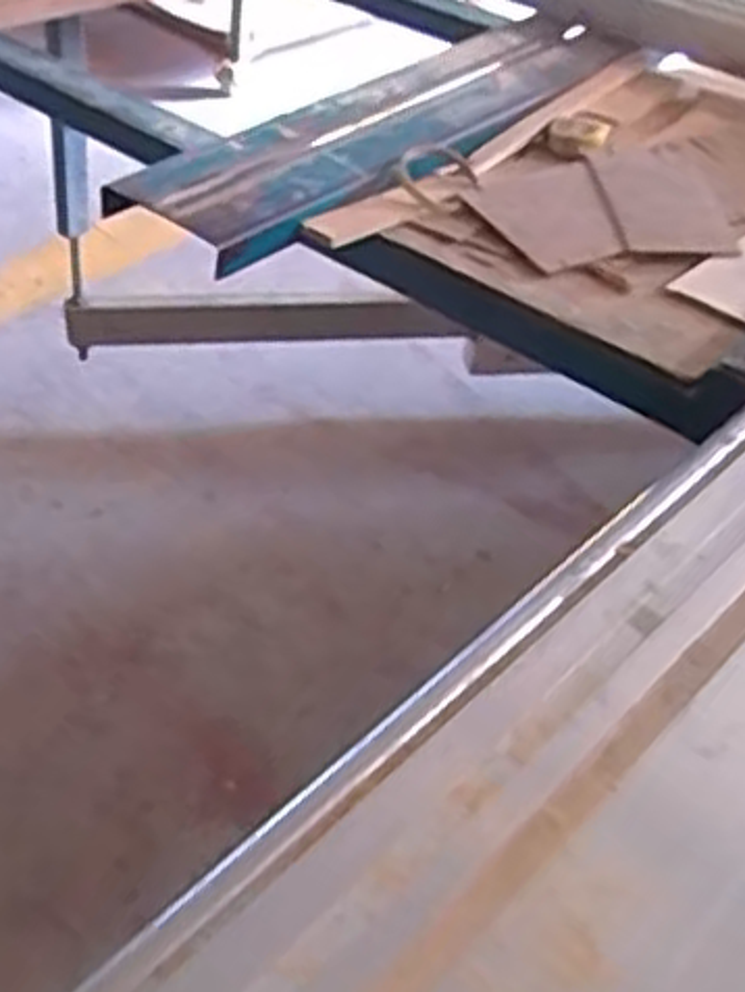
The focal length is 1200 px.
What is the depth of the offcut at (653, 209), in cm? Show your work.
Endpoints: (588, 156), (738, 251)
Actual span ≈ 16.4 cm
Apparent span = √((738 - 588)² + (251 - 156)²) = 178 px
Depth = focal length × actual span / apparent span = 1200 × 16.4 / 178 = 110.6 cm
